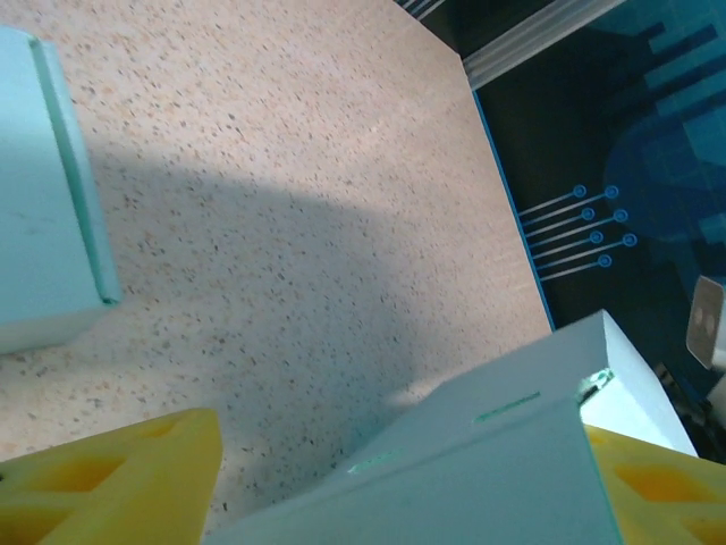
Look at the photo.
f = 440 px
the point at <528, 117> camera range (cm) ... 70.3
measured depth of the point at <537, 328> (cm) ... 59.2
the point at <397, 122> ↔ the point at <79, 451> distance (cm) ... 43.7
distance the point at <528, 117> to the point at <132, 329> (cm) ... 68.5
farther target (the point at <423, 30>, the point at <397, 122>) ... point at <423, 30>
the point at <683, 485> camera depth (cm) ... 6.6
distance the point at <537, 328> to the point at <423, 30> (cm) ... 44.1
